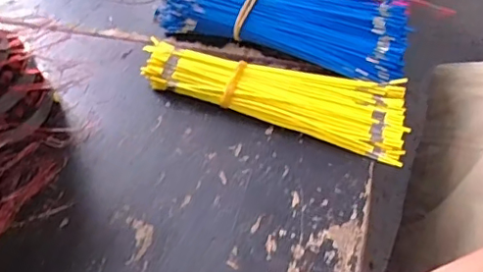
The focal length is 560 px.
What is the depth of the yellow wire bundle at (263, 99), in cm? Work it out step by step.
Opposite edges: (142, 74), (405, 120)
True span ≈ 24.2 cm
Span in the image = √((405 - 142)² + (120 - 74)²) = 267 px
Depth = focal length · true span / span in the image = 560 · 24.2 / 267 = 50.8 cm
